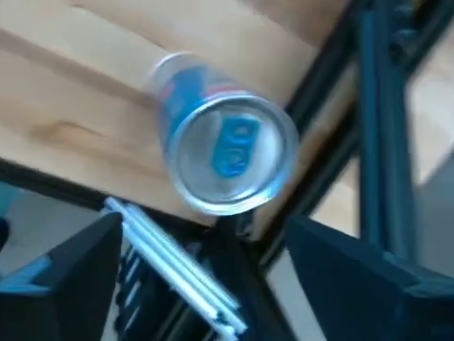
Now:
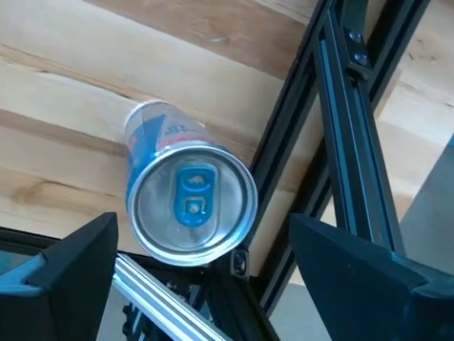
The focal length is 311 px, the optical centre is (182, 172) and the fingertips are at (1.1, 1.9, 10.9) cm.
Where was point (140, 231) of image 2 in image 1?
[179, 176]
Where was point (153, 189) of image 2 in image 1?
[195, 135]
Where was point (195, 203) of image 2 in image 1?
[234, 154]
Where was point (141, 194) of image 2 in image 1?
[185, 138]
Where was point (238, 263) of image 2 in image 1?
[243, 226]
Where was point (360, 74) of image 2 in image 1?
[402, 49]
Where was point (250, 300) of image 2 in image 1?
[251, 260]
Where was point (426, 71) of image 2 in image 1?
out of view
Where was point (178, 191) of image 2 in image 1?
[220, 140]
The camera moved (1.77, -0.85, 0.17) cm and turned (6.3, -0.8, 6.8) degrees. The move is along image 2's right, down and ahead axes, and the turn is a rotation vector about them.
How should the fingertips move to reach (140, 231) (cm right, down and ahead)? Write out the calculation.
In image 1: (179, 176)
Lens distortion: small
With the camera's turn undone = (179, 176) rotated by (-6.3, 0.8, -6.8) degrees = (186, 210)
Parallax in x = 186 - 140 = 46 px
Pixels from centre = 186 - 182 = 4 px
Depth = (focal length · move right - pixels from centre · move ahead) / parallax = (311 · 1.77 - 4 · 0.17) / 46 = (550.47 - 0.68) / 46 = 549.79 / 46 = 12.0 cm
Right of the camera = (x - centre x) · depth / focal length = (140 - 182) · 12.0 / 311 = -1.6 cm
Down from the camera = (y - centre y) · depth / focal length = (231 - 172) · 12.0 / 311 = 2.3 cm
From the fingertips = (right, down, depth) - fingertips = (-1.6, 2.3, 12.0) - (1.1, 1.9, 10.9) = (-2.7, 0.4, 1.1) cm
Is that point where the fingertips would close? maybe
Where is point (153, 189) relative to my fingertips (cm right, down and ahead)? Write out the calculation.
In image 1: (195, 135)
Lens distortion: small
With the camera's turn undone = (195, 135) rotated by (-6.3, 0.8, -6.8) degrees = (197, 168)
Parallax in x = 197 - 153 = 44 px
Pixels from centre = 197 - 182 = 15 px
Depth = (focal length · move right - pixels from centre · move ahead) / parallax = (311 · 1.77 - 15 · 0.17) / 44 = (550.47 - 2.55) / 44 = 547.92 / 44 = 12.5 cm
Right of the camera = (x - centre x) · depth / focal length = (153 - 182) · 12.5 / 311 = -1.2 cm
Down from the camera = (y - centre y) · depth / focal length = (189 - 172) · 12.5 / 311 = 0.7 cm
From the fingertips = (right, down, depth) - fingertips = (-1.2, 0.7, 12.5) - (1.1, 1.9, 10.9) = (-2.3, -1.2, 1.6) cm
Is that point where the fingertips would close? no
